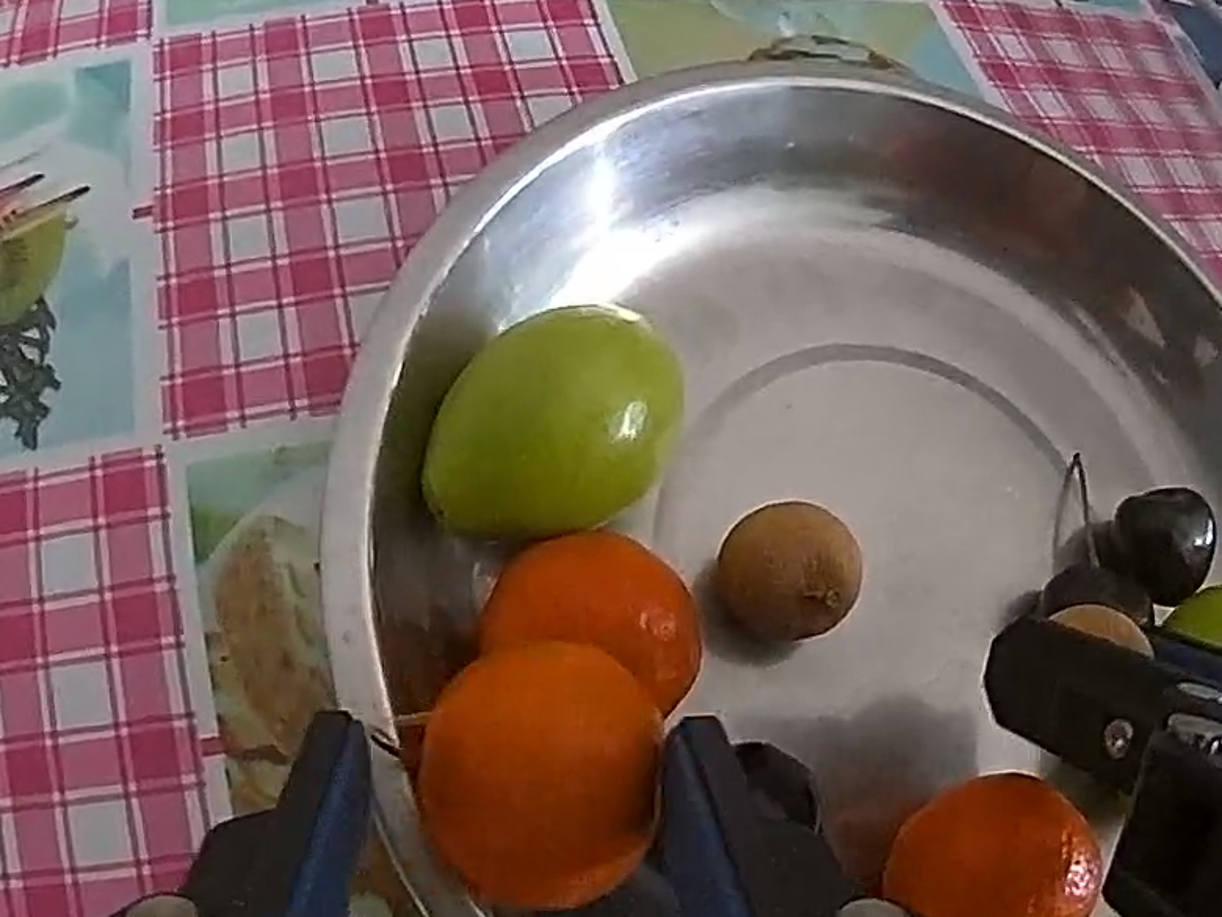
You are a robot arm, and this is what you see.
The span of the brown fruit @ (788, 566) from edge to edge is 2.7 centimeters.
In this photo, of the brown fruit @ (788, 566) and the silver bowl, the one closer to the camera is the brown fruit.
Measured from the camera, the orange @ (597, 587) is 15.7 centimeters away.
